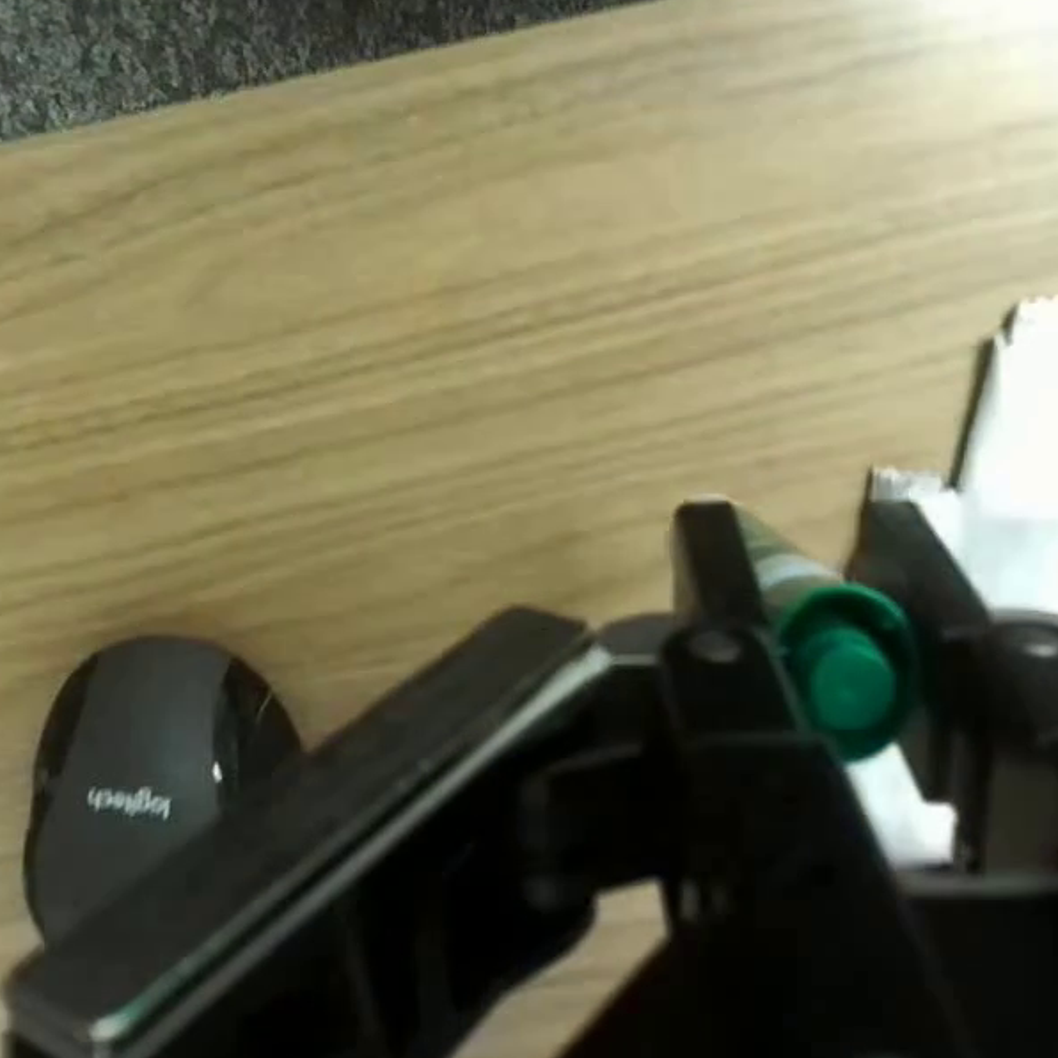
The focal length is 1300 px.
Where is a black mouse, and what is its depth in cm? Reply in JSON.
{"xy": [169, 732], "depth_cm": 31.0}
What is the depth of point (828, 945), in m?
0.082
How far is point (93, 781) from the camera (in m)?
0.309
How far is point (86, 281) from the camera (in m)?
0.315
